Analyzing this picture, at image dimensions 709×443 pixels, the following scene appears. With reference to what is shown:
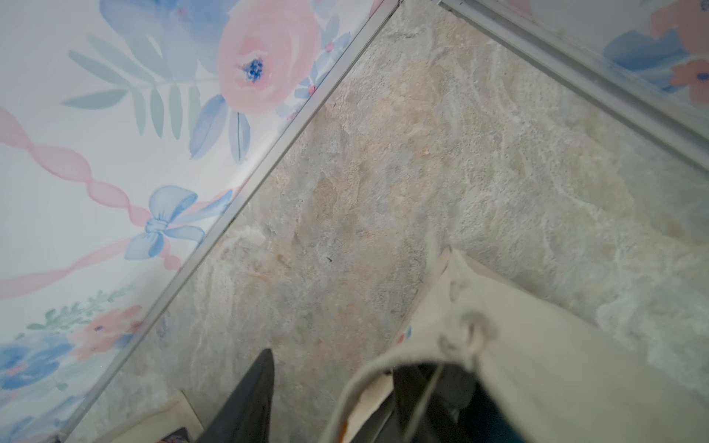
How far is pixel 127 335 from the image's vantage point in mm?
440

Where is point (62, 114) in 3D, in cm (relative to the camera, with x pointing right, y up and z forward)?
(-21.3, 7.7, 19.1)

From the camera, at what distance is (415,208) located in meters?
0.286

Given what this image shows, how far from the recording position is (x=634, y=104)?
0.235 metres

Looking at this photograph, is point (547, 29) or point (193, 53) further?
point (547, 29)

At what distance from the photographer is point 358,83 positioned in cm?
34.2

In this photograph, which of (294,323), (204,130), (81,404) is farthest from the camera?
(81,404)

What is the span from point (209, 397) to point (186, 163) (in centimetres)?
32.5

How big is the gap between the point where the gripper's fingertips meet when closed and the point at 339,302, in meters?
0.217

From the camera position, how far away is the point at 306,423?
31.4 cm

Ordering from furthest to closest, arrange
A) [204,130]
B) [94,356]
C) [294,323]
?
[94,356] > [294,323] > [204,130]

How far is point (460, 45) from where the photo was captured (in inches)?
11.47

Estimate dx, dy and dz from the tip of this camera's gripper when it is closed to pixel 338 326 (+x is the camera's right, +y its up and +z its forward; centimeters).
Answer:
(-0.2, -7.1, 21.1)

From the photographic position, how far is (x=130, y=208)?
0.281 metres

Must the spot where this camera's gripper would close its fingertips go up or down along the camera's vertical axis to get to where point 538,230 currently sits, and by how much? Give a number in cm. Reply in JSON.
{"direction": "up", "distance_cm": 4.2}

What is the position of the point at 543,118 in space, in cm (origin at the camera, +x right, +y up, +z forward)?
(21.0, 9.9, 25.5)

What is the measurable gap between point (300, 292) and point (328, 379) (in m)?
0.104

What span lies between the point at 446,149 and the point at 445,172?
25 millimetres

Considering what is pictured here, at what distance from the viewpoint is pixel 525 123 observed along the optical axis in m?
0.260

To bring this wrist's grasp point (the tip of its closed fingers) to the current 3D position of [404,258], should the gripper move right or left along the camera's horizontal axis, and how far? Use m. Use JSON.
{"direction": "right", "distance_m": 0.074}

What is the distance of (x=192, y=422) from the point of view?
385 millimetres

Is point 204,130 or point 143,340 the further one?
point 143,340

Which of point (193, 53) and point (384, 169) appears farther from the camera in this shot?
point (384, 169)

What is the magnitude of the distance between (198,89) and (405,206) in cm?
24.2

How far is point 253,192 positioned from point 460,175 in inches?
11.52

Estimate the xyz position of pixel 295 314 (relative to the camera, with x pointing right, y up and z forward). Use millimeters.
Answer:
(-59, -115, 331)

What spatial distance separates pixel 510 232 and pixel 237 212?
368 millimetres
